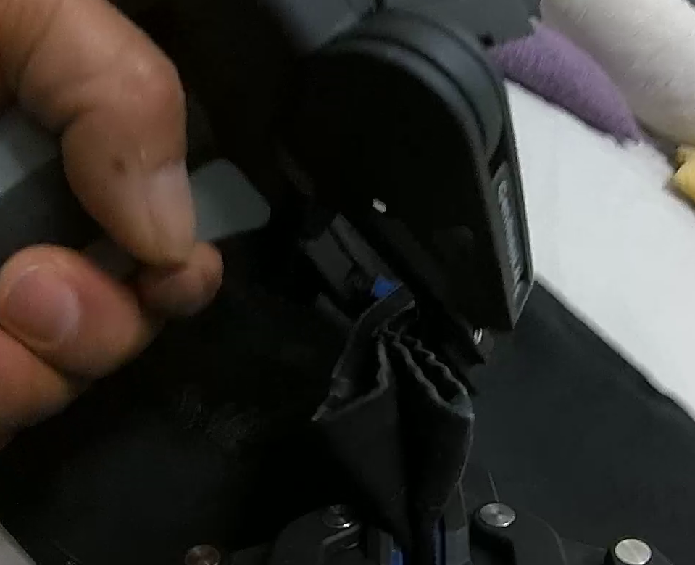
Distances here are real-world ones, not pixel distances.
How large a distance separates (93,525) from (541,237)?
1.089 feet

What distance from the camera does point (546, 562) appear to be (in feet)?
0.200

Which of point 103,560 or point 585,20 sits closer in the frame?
point 103,560

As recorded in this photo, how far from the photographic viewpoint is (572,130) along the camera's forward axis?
61.3 centimetres

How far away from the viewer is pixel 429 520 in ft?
0.258

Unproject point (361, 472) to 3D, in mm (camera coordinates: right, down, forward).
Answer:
(2, 35, 77)

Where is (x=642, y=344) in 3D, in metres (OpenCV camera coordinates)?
(0.211, 0.043, 0.270)

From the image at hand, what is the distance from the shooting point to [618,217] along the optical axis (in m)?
0.427

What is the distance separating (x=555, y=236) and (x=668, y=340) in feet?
0.425

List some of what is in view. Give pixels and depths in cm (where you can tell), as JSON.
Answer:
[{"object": "pants", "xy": [613, 426]}, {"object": "bed", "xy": [664, 281], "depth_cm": 36.5}, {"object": "white pillow", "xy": [664, 49], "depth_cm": 82.9}, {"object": "purple pillow", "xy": [569, 85], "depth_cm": 71.1}]

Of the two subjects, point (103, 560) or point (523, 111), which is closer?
point (103, 560)

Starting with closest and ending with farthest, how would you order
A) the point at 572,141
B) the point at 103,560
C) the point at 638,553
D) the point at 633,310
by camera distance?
the point at 638,553, the point at 103,560, the point at 633,310, the point at 572,141

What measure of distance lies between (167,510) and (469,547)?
0.301 ft

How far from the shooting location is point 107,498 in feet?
0.363

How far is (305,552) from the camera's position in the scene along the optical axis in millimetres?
71

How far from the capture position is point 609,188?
48.4 centimetres

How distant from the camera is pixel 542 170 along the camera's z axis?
42.7 cm

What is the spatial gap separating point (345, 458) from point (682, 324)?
38.6cm
